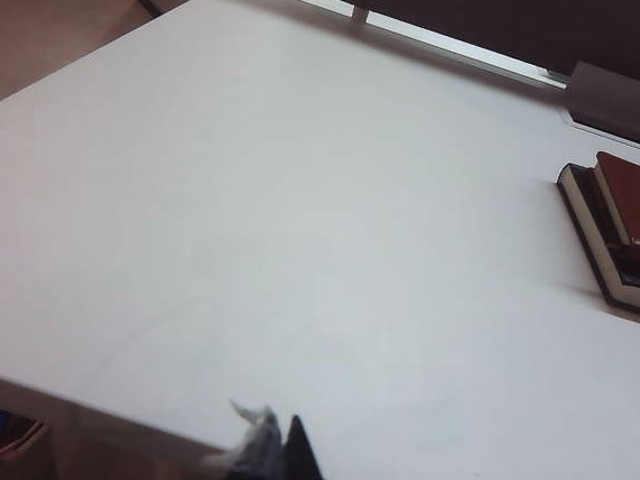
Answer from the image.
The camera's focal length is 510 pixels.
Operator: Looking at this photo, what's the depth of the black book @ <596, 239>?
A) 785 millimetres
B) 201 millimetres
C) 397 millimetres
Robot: C)
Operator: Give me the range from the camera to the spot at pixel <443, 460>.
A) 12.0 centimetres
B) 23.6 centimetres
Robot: B)
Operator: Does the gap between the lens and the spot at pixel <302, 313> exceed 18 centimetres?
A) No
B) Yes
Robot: B)
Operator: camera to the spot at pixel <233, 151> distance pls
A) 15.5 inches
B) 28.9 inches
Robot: A)
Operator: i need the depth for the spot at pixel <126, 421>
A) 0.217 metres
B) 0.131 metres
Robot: A)
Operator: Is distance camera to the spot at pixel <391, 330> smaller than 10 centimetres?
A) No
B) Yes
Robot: A)
